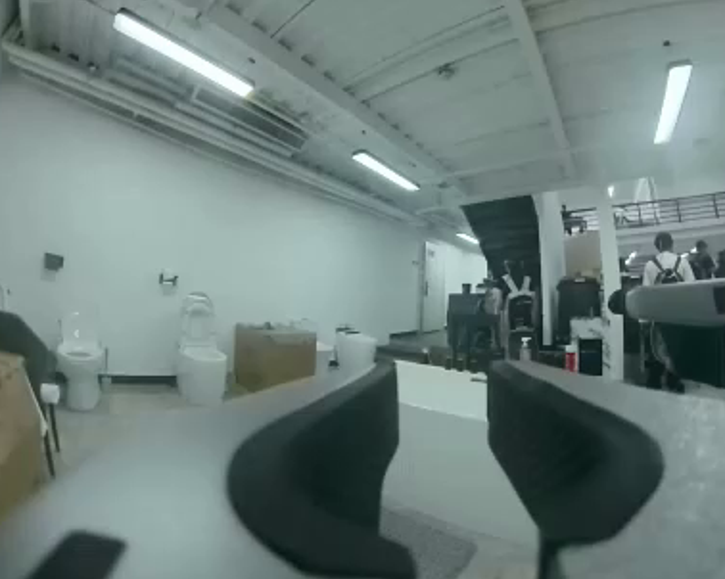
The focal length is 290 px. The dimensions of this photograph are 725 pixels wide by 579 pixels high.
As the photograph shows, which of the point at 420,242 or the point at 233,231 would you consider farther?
the point at 420,242

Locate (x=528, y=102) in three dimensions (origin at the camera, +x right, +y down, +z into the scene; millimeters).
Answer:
(1481, -1713, 2001)

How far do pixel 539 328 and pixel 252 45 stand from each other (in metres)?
4.589

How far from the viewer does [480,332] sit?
398.2 cm

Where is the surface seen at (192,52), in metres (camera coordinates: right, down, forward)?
(-1.318, -1.534, 1.569)

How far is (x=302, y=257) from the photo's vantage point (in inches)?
161.69

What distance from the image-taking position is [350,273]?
4702 mm

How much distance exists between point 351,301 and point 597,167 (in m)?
4.184

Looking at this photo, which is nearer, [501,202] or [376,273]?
[501,202]

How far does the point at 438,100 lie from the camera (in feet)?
7.365

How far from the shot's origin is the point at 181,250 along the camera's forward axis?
3.037 meters

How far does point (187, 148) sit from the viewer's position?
113.77 inches

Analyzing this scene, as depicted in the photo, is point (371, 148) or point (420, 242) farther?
point (420, 242)

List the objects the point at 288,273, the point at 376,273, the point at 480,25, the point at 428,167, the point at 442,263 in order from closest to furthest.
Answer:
the point at 480,25 < the point at 428,167 < the point at 288,273 < the point at 376,273 < the point at 442,263

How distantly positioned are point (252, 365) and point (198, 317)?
28.78 inches

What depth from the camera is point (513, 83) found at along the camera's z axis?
1.797 m

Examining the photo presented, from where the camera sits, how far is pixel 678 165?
6.457ft

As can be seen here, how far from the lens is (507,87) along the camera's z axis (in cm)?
186.2

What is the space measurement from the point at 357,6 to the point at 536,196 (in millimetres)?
3705

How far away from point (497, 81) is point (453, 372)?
7.762ft

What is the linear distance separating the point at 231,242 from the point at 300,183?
1.251m

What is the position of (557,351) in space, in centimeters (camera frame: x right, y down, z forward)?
(246.4, 94.1, 329.3)

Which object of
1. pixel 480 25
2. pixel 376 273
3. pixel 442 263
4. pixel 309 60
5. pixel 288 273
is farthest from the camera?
pixel 442 263
